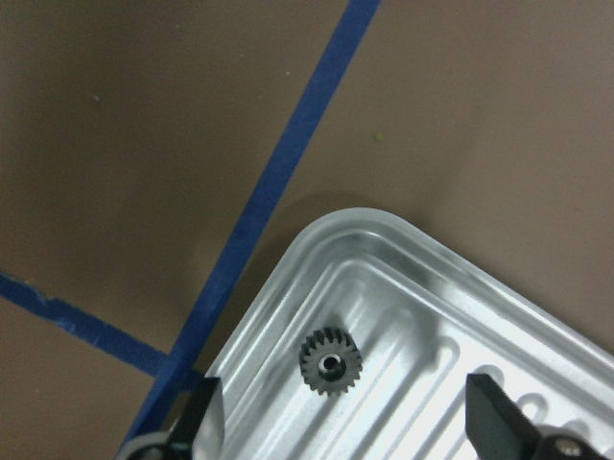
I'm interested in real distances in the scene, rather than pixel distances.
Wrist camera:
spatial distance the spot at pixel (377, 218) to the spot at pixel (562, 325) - 8.5 cm
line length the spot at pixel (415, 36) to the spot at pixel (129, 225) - 13.0 cm
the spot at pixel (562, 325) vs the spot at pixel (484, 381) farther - The spot at pixel (562, 325)
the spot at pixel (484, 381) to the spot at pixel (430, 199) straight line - 6.9 cm
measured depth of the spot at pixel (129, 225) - 16.8 cm
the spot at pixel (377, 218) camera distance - 17.0 cm
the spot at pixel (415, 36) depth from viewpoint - 16.9 cm
